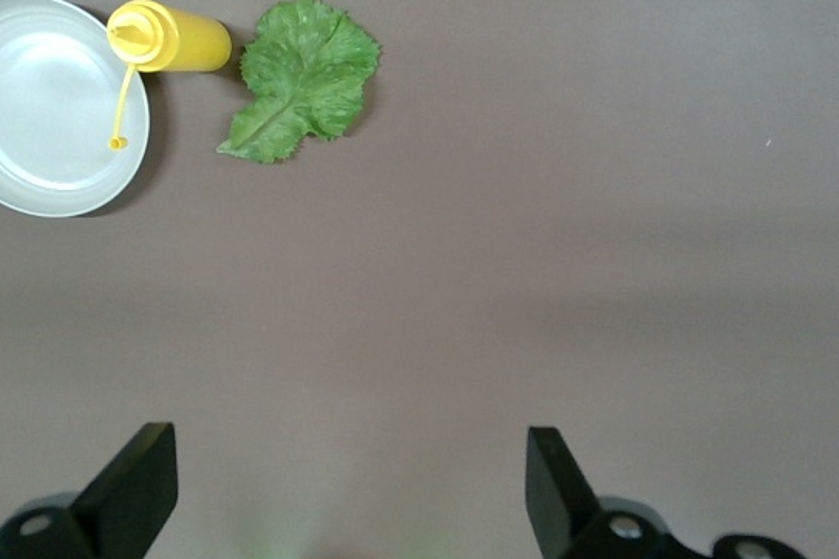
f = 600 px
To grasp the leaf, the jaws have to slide left.
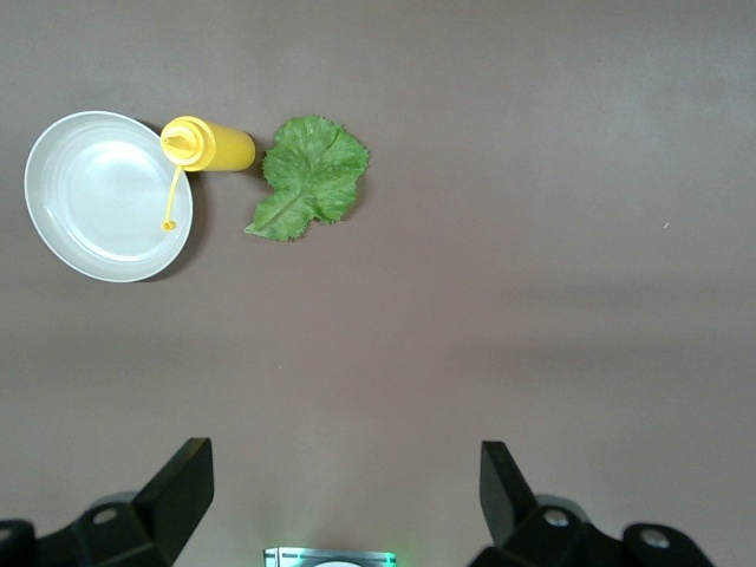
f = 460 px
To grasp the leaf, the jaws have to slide left.
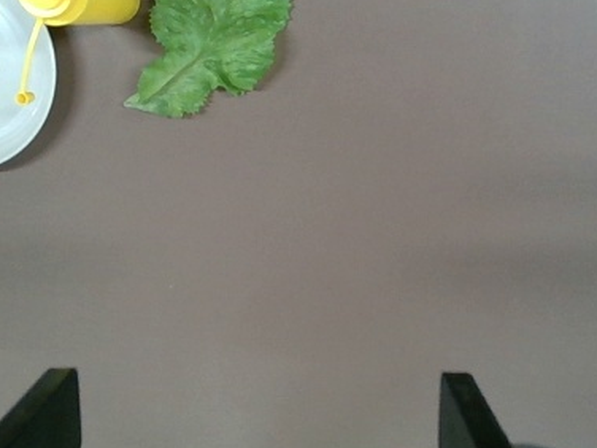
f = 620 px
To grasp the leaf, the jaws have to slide left.
